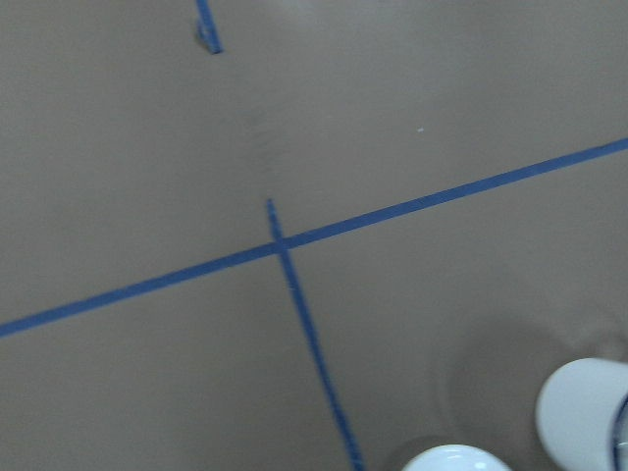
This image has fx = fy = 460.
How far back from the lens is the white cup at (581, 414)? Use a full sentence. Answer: The white cup at (581, 414) is at a depth of 0.327 m.
